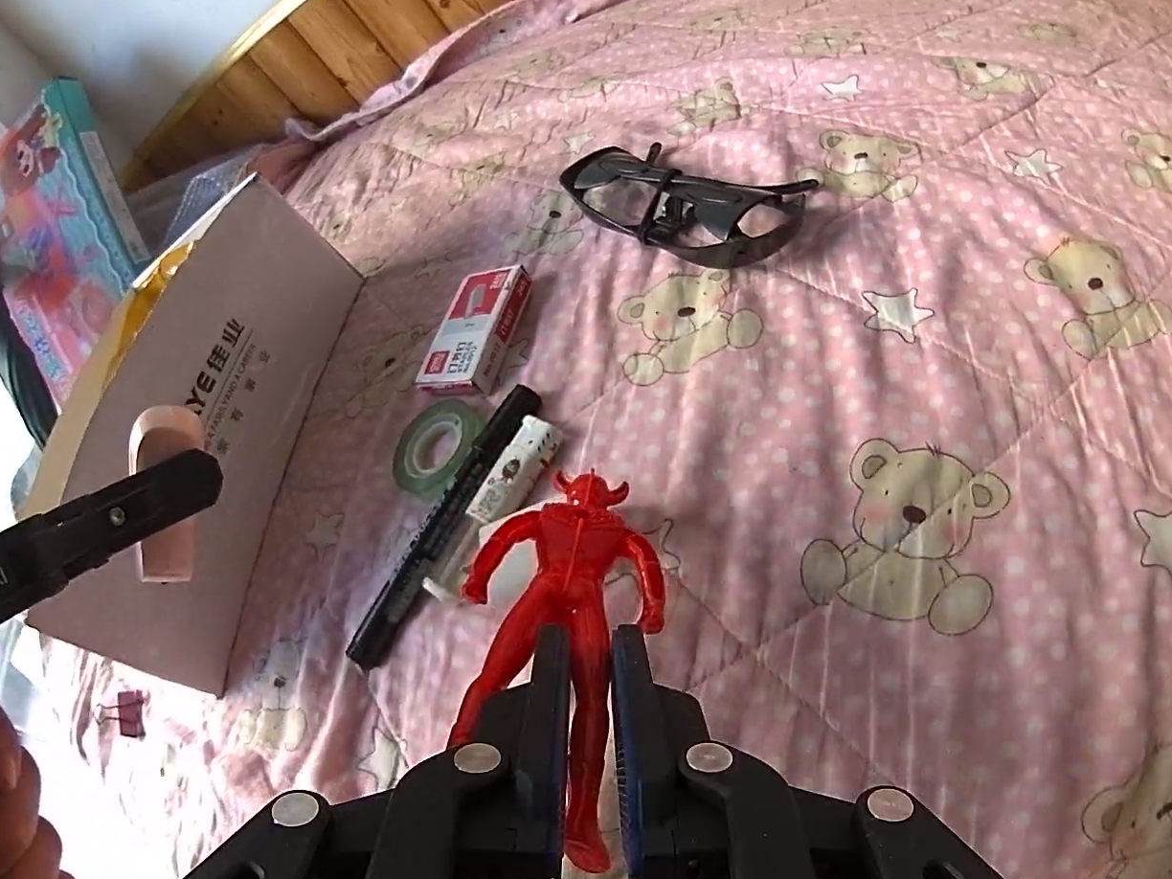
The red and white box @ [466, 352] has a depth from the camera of 267 mm.
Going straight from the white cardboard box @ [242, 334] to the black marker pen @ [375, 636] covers 207 mm.
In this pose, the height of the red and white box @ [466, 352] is 15 mm.
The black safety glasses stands 23 mm high.
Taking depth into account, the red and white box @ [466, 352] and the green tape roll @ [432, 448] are 47 mm apart.
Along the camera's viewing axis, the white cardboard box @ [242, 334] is 301 mm out.
